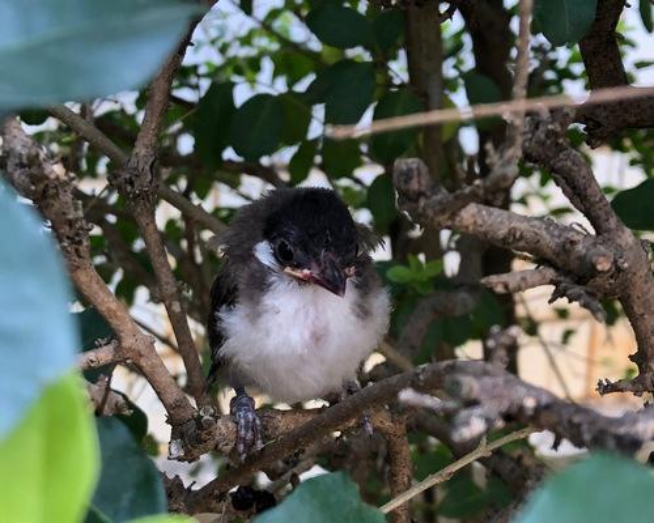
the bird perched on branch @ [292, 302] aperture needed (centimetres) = 7
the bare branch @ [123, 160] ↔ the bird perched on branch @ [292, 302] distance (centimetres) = 9
